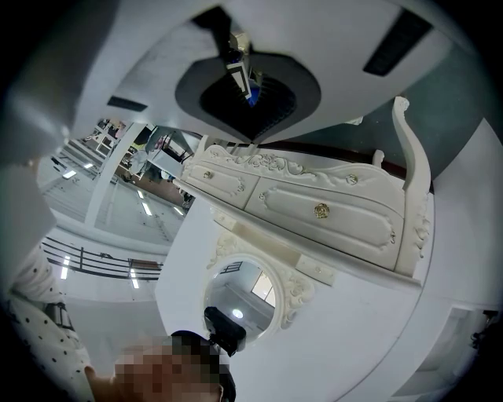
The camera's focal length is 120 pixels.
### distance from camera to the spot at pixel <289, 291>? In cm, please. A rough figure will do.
49 cm

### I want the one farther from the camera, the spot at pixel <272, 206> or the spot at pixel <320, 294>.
The spot at pixel <320, 294>

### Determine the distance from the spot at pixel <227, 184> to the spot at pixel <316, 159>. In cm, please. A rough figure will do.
68 cm

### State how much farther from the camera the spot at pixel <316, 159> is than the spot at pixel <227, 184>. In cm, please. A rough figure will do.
36 cm

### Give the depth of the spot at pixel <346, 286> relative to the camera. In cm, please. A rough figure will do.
40 cm

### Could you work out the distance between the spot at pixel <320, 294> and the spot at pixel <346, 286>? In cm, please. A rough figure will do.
13 cm

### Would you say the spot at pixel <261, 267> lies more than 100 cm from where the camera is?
No

